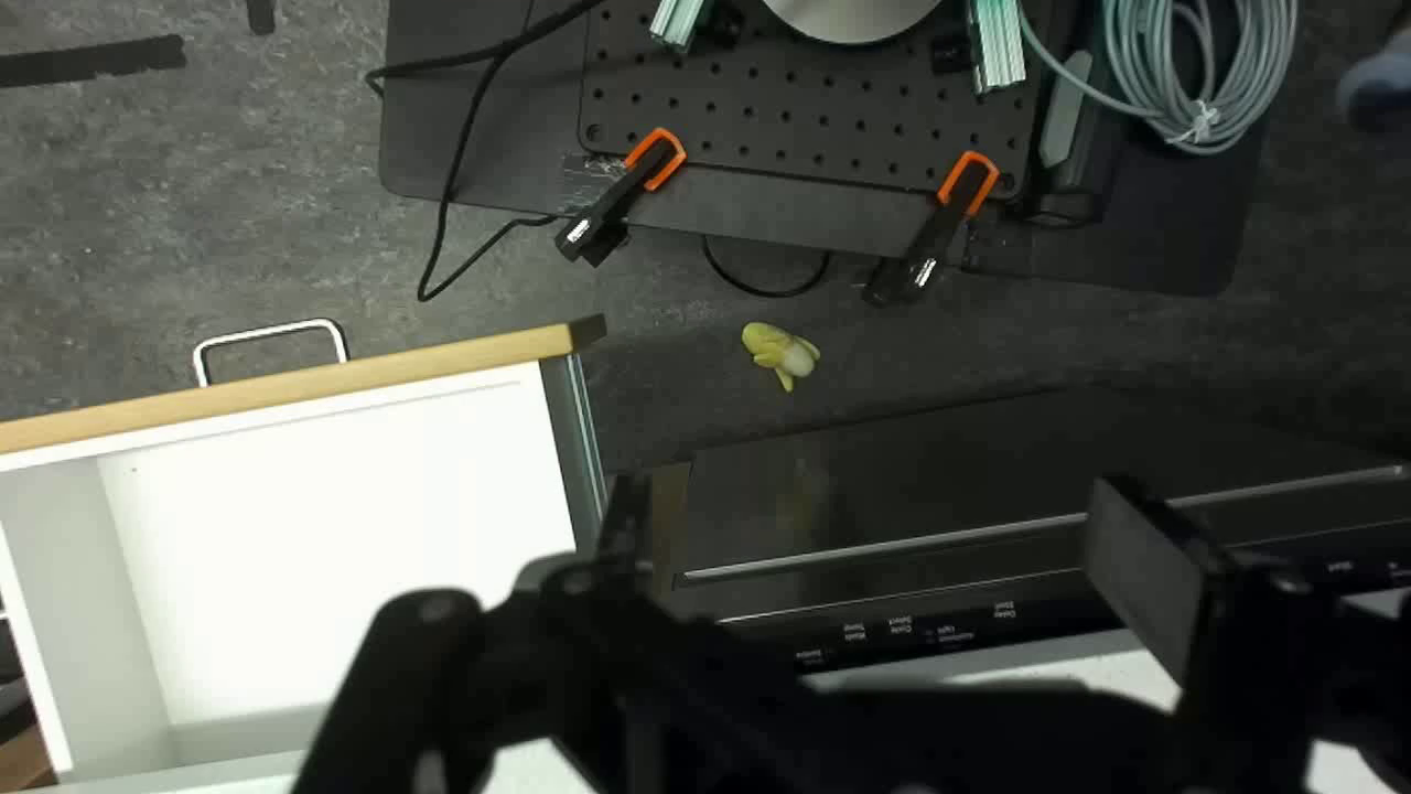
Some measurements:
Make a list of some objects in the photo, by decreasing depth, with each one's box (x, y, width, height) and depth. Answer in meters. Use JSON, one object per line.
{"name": "yellow banana toy", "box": [742, 322, 79, 71], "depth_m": 1.244}
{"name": "white drawer", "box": [0, 318, 602, 465], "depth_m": 0.638}
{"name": "black perforated metal plate", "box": [578, 0, 459, 198], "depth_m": 0.541}
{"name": "orange black clamp", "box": [863, 151, 137, 154], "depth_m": 0.534}
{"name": "orange black clamp", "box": [554, 128, 133, 139], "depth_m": 0.524}
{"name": "aluminum profile", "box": [968, 0, 58, 95], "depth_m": 0.514}
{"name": "coiled grey cable", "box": [1020, 0, 279, 154], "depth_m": 0.511}

